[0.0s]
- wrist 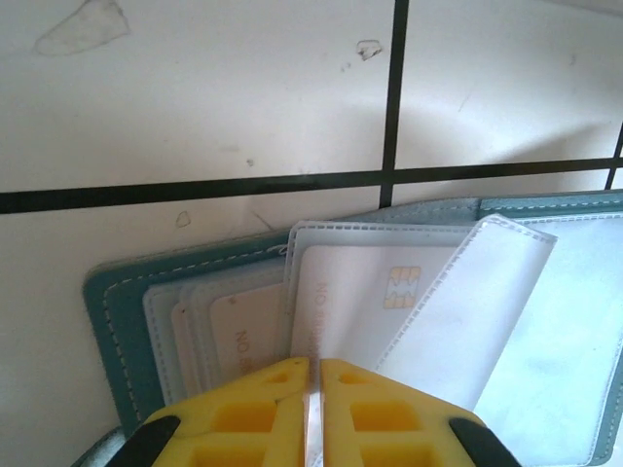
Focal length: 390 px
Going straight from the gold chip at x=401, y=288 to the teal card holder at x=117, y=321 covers 6.8cm.
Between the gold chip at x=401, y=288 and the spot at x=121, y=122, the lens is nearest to the spot at x=121, y=122.
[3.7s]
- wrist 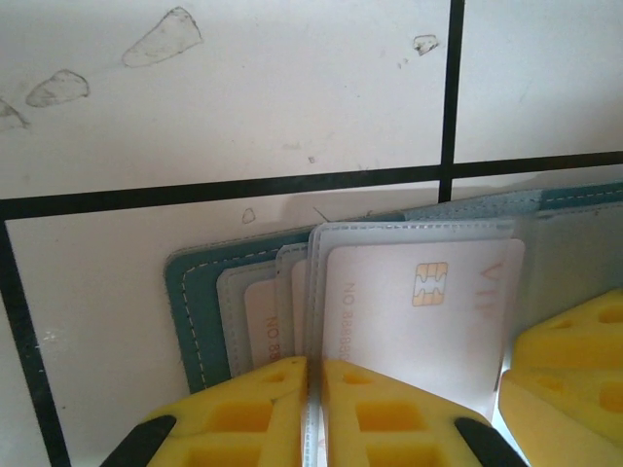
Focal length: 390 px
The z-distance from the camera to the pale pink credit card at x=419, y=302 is 10.2cm.
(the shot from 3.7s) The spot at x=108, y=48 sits 7.0cm from the camera.
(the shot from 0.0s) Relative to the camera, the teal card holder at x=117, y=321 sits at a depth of 8.0cm.
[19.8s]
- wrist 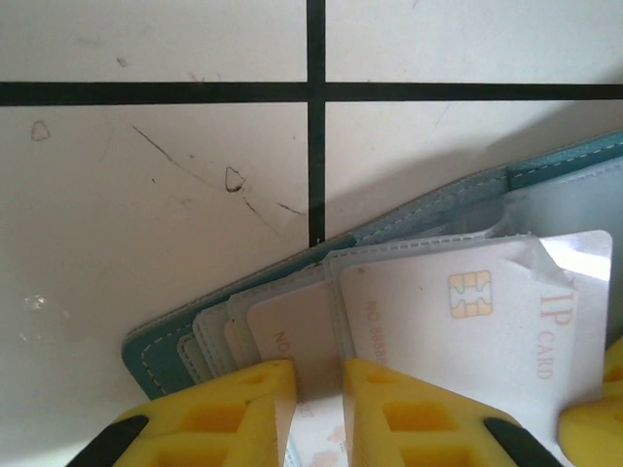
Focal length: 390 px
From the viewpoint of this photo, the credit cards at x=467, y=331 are 8.7cm away.
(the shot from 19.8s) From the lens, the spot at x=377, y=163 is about 8.9cm away.
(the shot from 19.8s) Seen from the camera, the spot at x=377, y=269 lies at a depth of 8.3cm.
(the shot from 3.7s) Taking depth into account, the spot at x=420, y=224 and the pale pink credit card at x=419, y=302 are 2.1cm apart.
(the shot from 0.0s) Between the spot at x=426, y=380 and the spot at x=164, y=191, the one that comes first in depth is the spot at x=164, y=191.
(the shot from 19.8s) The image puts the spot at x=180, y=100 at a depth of 7.3cm.
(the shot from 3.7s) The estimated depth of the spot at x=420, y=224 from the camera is 9.8cm.
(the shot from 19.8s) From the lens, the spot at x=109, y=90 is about 6.9cm away.
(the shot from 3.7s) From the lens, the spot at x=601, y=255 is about 12.5cm away.
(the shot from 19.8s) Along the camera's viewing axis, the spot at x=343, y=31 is 7.8cm out.
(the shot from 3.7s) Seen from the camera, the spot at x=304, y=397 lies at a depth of 8.6cm.
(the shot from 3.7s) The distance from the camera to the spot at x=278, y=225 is 8.9cm.
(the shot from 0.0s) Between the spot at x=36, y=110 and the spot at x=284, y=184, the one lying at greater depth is the spot at x=284, y=184.
